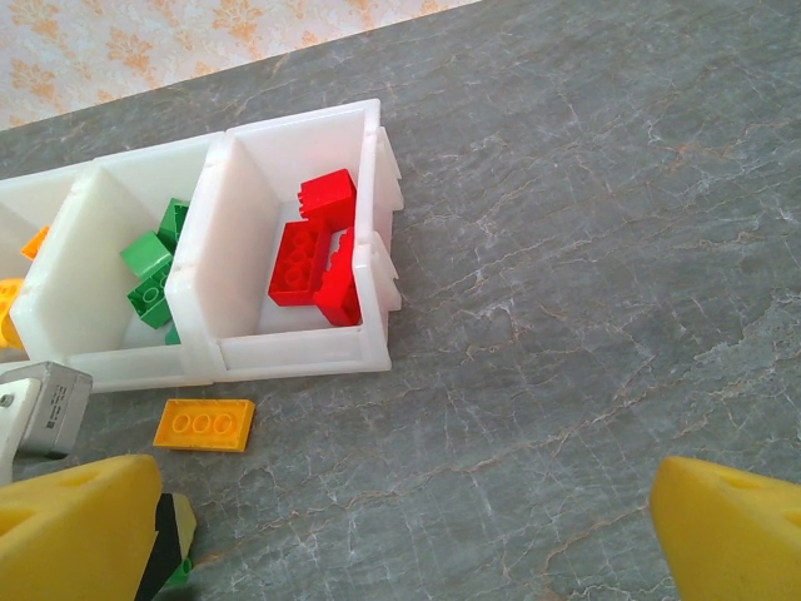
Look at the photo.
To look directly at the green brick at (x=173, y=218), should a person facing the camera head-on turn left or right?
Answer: right
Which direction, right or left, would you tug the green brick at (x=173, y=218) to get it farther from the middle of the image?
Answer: left
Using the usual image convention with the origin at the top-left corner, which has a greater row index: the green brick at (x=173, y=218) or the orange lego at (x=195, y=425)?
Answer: the orange lego
